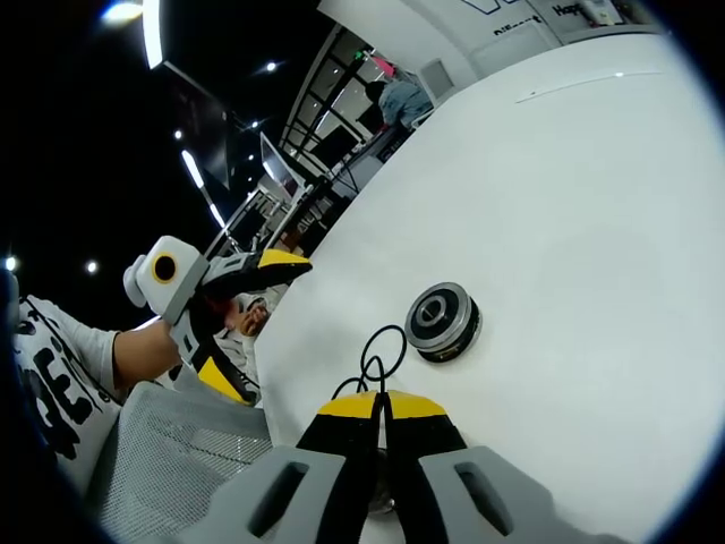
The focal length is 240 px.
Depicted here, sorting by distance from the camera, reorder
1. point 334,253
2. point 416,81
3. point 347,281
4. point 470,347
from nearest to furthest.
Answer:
point 470,347
point 347,281
point 334,253
point 416,81

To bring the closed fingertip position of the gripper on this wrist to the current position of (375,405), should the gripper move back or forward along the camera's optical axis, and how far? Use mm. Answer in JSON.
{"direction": "back", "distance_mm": 36}

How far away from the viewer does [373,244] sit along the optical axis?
1.021 feet

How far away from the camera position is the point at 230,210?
13.058 feet

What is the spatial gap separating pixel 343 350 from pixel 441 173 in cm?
25.3

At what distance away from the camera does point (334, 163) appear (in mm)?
2277

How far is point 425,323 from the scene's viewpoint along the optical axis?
122 millimetres

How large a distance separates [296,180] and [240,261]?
21.66 inches

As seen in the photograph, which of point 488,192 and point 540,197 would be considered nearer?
point 540,197

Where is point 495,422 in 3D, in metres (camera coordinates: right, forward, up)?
(0.051, 0.078, -0.060)

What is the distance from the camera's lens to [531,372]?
0.080 m

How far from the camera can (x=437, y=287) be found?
0.136m

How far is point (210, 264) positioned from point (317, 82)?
158.51 inches

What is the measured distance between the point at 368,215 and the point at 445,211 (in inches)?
8.54

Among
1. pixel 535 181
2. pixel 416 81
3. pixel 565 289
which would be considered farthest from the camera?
pixel 416 81

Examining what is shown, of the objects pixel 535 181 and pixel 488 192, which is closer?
pixel 535 181

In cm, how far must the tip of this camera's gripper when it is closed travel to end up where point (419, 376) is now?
2.3

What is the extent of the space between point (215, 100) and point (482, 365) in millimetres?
731

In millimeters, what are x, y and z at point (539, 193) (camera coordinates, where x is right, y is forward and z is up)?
(120, 135, 62)

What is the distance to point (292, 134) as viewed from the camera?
149.07 inches

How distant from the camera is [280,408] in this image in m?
0.223

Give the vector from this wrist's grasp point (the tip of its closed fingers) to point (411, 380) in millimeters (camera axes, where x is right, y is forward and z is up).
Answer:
(18, 4, 3)

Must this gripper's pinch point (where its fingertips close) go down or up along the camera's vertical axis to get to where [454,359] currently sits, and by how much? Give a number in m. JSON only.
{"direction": "up", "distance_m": 0.019}

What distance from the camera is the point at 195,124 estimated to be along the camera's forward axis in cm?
49.8

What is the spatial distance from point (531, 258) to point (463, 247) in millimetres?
60

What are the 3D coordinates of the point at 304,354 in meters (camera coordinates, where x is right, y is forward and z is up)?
(-0.079, 0.260, -0.086)
